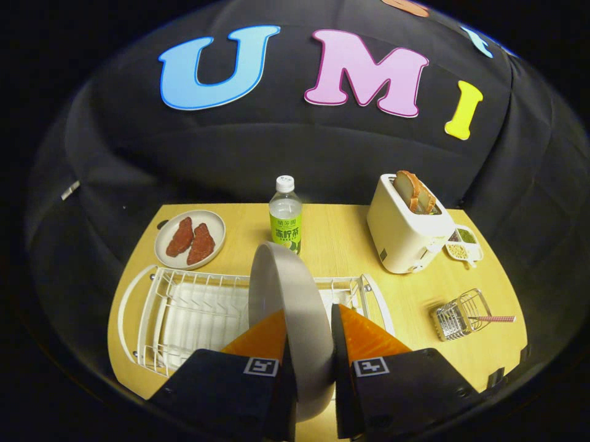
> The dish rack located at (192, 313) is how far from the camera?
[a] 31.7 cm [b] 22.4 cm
a
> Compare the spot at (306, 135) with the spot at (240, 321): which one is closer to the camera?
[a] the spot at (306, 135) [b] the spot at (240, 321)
b
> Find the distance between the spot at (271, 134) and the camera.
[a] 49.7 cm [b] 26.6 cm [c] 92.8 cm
a
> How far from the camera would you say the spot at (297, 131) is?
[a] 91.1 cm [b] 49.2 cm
b
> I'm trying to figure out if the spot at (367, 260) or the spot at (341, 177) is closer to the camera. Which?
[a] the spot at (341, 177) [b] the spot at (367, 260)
b
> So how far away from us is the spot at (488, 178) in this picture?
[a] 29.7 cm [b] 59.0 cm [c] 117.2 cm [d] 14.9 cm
b
